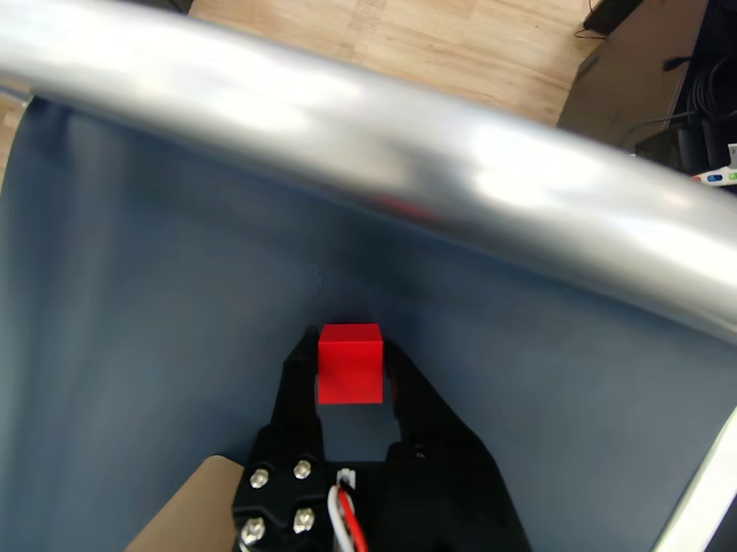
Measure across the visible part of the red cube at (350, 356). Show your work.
Physical size ≈ 3.7 cm
Endpoints: (350, 323), (350, 404)
Apparent size = 404 - 323 = 81 px
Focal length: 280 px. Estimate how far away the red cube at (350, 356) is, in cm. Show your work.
Distance from the camera = focal length · physical size / apparent size = 280 · 3.7 / 81 = 12.8 cm
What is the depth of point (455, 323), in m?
0.140
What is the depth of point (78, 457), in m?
0.170
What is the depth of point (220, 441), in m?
0.159
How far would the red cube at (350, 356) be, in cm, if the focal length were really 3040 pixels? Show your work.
Distance from the camera = focal length · physical size / apparent size = 3040 · 3.7 / 81 = 138.9 cm
